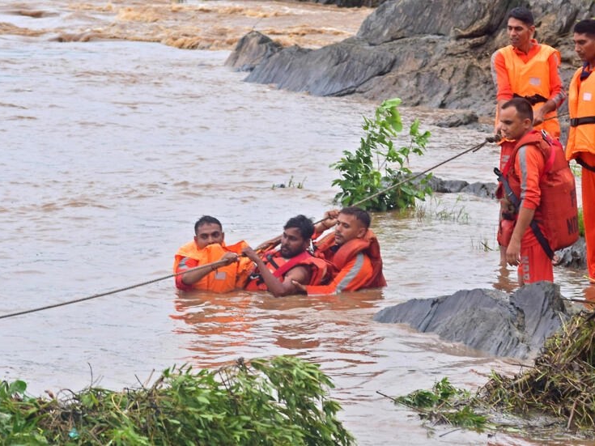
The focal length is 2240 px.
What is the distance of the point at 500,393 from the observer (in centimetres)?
1101

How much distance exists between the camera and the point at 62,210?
25259 millimetres

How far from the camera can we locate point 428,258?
66.1ft

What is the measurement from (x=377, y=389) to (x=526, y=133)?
308cm

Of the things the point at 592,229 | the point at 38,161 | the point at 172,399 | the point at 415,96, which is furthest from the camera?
the point at 415,96

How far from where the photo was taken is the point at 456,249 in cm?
2075

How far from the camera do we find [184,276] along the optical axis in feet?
57.3

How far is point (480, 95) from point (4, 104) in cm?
957

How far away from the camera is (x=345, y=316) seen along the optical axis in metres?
15.9

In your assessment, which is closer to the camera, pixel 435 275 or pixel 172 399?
pixel 172 399

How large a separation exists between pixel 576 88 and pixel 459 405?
4.92 metres

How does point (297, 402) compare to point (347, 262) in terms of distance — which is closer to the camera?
point (297, 402)

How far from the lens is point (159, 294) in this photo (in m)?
17.9

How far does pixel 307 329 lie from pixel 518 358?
106 inches

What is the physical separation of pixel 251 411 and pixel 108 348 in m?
6.00

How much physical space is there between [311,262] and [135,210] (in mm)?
8334

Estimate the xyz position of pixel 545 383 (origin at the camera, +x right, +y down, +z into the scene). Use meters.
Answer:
(1.19, 0.77, 10.76)

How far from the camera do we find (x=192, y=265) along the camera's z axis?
17482mm

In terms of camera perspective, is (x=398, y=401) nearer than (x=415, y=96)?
Yes

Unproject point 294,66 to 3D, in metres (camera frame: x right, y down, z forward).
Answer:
(-0.08, -3.68, 52.88)

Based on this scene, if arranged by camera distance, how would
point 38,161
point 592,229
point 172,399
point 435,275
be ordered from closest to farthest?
point 172,399, point 592,229, point 435,275, point 38,161

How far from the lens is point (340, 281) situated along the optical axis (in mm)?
17435

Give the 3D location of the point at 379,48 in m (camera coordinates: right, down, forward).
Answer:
(1.81, -3.86, 49.51)
